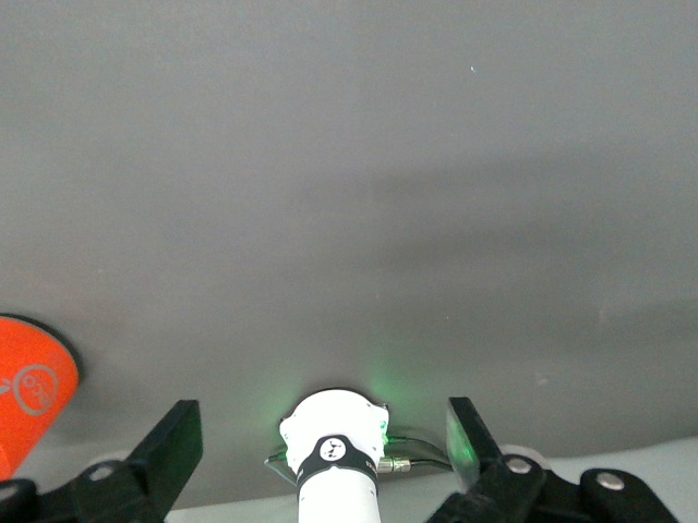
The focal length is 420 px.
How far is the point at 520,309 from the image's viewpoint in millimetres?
660

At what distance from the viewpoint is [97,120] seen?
1.601 ft

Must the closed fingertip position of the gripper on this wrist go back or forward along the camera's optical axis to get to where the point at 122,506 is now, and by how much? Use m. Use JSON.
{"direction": "back", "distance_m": 0.074}

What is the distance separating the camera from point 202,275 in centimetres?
59.0

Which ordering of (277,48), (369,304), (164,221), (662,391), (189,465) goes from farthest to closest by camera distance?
(662,391) > (369,304) > (164,221) > (277,48) > (189,465)

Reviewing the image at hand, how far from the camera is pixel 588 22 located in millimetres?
484

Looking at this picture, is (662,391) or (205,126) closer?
(205,126)

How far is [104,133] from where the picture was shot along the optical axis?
495 millimetres

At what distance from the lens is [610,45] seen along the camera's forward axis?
497mm

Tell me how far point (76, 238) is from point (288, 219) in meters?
0.278

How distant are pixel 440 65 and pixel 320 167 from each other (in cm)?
18.5

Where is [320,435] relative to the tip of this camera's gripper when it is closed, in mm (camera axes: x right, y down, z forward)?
(-39, 194, 474)

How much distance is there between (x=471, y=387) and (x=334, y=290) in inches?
12.15

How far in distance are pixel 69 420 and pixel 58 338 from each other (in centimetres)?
16.7

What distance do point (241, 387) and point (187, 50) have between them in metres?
0.488

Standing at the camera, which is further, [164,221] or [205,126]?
[164,221]

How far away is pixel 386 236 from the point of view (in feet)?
1.923

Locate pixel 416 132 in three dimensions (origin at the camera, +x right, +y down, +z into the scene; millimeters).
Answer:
(79, -167, 525)

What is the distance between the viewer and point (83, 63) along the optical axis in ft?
1.513

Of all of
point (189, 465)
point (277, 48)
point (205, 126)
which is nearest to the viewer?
point (189, 465)

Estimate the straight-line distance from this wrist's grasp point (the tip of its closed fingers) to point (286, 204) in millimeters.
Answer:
422

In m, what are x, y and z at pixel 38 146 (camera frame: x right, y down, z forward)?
(-0.371, -0.142, 0.496)

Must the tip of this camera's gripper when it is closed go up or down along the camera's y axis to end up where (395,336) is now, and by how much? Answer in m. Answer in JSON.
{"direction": "down", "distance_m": 0.047}

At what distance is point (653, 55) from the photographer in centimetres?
50.6

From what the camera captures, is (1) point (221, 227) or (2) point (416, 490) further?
(2) point (416, 490)

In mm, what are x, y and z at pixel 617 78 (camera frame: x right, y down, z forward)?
(327, -231, 515)

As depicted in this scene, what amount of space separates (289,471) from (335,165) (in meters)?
0.568
